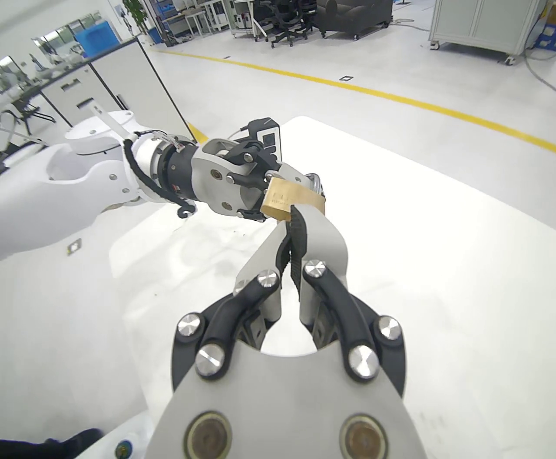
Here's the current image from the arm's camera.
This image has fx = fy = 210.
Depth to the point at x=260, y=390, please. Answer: ~0.2 feet
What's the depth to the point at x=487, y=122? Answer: ~4.4 feet
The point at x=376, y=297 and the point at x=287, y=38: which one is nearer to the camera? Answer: the point at x=376, y=297
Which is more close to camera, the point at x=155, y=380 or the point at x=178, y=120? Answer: the point at x=155, y=380
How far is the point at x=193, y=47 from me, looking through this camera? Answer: ~14.6 feet
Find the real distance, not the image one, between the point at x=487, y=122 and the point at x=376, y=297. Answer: ~6.1 feet
